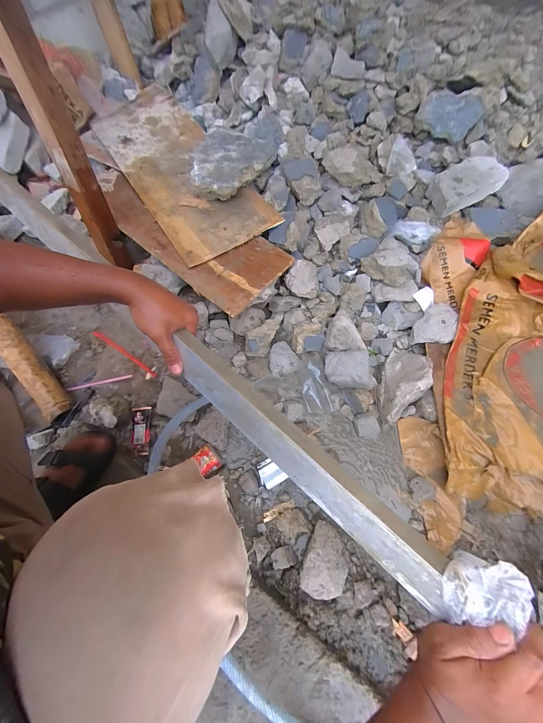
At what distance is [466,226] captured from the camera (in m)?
0.743

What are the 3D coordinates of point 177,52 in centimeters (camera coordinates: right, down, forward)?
(-39.4, -130.0, 113.9)

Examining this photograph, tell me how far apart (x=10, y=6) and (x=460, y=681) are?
111.0 cm

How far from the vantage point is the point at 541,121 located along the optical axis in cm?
80.2

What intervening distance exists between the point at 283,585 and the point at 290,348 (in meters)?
0.495

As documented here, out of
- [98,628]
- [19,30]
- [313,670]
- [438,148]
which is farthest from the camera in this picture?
[438,148]

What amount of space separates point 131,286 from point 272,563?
54.5 cm

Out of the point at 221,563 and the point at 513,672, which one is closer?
the point at 221,563

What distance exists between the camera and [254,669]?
428mm

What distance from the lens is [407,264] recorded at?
711mm

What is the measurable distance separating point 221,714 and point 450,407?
66.0 cm

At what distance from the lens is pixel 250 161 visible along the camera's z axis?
796 mm

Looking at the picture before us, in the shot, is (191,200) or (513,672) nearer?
(513,672)

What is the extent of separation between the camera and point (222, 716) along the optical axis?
0.408 m

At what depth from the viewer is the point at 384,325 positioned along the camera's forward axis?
0.719 metres

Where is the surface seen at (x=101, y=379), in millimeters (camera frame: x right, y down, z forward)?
(-460, 48, 730)

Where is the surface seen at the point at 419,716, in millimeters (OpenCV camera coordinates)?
(134, 323, 246)

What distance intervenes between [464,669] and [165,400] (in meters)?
0.616

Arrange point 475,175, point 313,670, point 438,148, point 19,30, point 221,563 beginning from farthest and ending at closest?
point 438,148
point 475,175
point 19,30
point 313,670
point 221,563

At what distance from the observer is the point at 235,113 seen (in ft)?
3.112

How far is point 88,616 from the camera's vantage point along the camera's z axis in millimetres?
139

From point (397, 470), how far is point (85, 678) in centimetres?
59.0

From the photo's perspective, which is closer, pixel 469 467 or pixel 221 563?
pixel 221 563
